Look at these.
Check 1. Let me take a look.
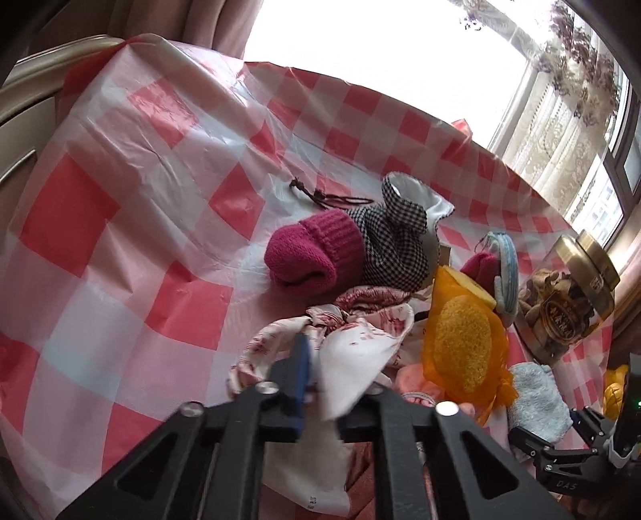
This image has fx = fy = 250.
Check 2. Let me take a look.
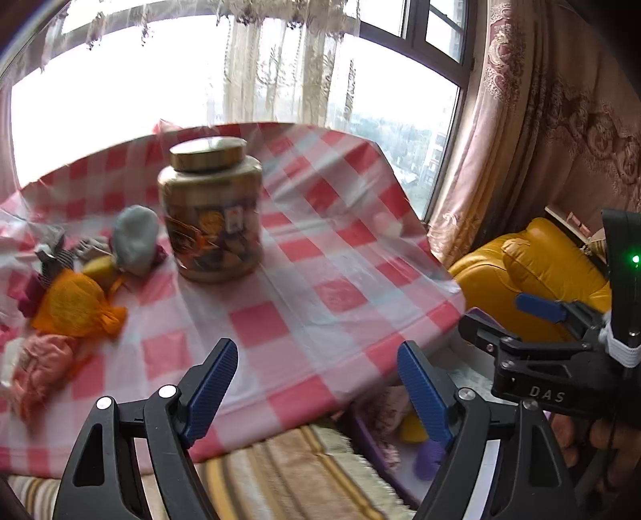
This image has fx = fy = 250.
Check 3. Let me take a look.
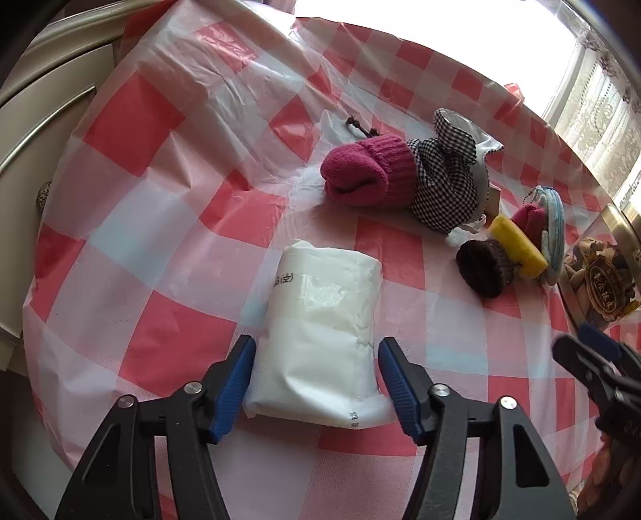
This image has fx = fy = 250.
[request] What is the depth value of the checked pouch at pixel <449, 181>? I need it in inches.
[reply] approx. 6.5 in
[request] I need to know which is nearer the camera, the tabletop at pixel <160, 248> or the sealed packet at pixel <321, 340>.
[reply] the sealed packet
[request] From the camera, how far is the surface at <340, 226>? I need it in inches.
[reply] approx. 7.2 in
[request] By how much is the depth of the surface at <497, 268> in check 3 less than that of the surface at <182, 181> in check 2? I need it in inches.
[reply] 2.8 in
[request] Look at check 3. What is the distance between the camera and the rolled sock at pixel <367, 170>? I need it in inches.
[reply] approx. 6.1 in
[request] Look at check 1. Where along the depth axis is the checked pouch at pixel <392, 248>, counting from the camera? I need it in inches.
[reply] approx. 7.2 in
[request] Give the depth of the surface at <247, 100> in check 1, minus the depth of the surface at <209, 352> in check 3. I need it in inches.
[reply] 4.4 in
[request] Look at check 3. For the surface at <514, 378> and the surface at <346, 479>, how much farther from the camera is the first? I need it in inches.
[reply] approx. 1.6 in
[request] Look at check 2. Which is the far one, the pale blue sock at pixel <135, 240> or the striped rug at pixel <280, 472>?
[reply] the pale blue sock
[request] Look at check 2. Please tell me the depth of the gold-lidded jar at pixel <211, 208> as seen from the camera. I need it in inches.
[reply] approx. 9.6 in
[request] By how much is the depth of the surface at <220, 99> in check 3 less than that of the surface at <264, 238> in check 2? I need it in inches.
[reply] 10.6 in
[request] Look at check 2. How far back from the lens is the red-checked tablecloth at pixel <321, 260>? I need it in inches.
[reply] approx. 14.6 in
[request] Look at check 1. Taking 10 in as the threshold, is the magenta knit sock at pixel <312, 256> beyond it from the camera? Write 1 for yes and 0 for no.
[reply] 0
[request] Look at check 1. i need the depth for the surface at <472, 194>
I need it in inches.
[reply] approx. 16.9 in
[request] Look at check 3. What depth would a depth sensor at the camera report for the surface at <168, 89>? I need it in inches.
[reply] approx. 4.1 in
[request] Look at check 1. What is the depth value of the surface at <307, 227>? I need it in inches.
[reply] approx. 7.1 in
